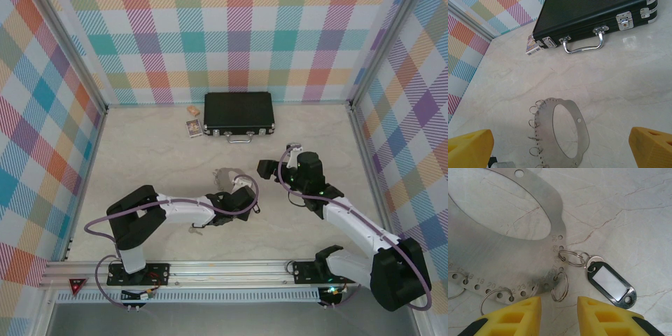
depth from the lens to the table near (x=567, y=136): 10.5 inches.
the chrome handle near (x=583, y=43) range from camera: 13.8 inches.
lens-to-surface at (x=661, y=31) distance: 10.0 inches.
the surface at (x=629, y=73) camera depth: 10.0 inches.
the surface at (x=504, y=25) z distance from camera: 27.8 inches.
